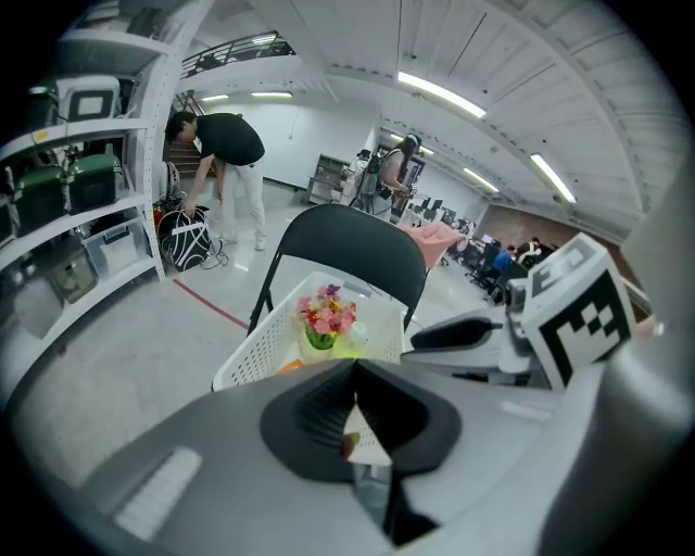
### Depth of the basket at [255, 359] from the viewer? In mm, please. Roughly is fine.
241

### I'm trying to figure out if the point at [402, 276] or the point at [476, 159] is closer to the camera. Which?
point at [402, 276]

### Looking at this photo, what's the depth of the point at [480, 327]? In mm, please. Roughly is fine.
139

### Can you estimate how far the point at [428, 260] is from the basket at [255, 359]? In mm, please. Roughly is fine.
1948

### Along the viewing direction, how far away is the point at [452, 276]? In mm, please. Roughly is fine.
3100

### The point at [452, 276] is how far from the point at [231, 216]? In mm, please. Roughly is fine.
3731

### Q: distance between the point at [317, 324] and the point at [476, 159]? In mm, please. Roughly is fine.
5347

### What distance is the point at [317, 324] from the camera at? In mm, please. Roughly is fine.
343

